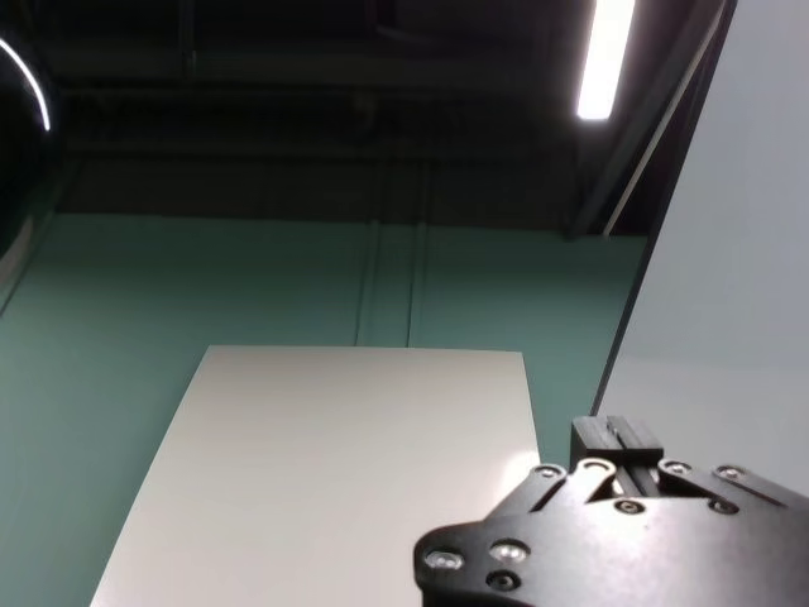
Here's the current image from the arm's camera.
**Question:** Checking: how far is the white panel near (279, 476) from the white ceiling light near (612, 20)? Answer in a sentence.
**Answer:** The estimated distance from the white ceiling light near (612, 20) to the white panel near (279, 476) is 49.5in.

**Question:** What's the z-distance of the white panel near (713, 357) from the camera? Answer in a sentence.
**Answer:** The white panel near (713, 357) appears at a camera distance of 19.4in.

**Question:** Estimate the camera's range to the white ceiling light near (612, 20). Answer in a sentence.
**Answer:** From the lens, the white ceiling light near (612, 20) is about 69.3in away.

